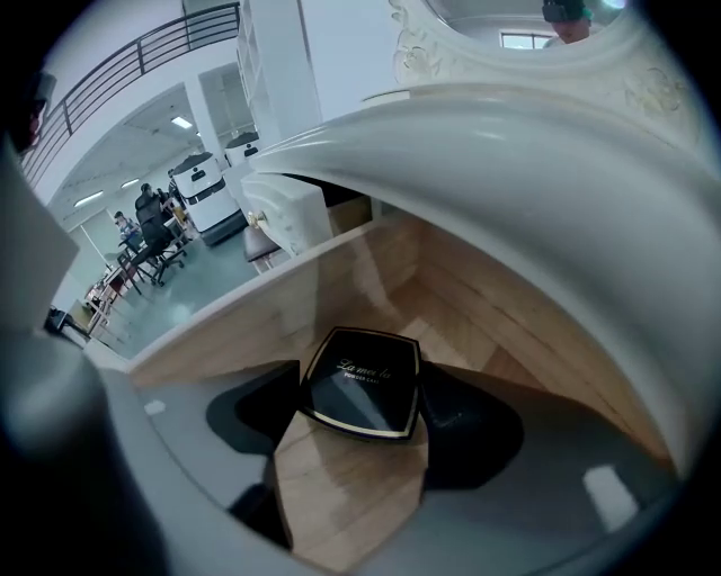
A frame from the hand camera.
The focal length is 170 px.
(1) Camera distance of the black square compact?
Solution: The depth is 0.073 m.
